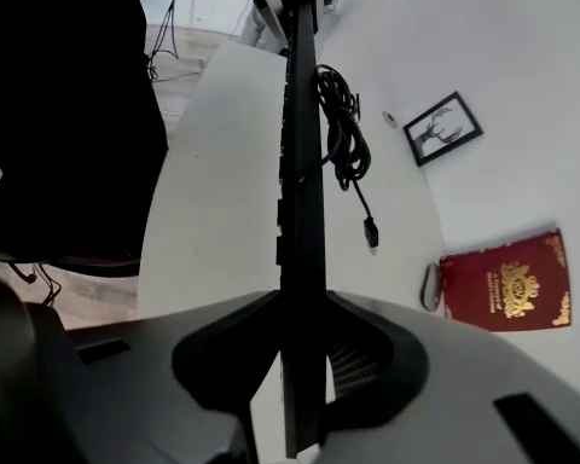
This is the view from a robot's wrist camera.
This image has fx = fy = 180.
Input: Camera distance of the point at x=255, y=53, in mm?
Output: 309
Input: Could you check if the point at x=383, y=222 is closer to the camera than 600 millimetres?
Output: Yes.
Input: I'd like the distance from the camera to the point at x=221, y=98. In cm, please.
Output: 25
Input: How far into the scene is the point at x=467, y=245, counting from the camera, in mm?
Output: 327
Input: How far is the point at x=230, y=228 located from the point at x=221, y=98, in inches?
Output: 9
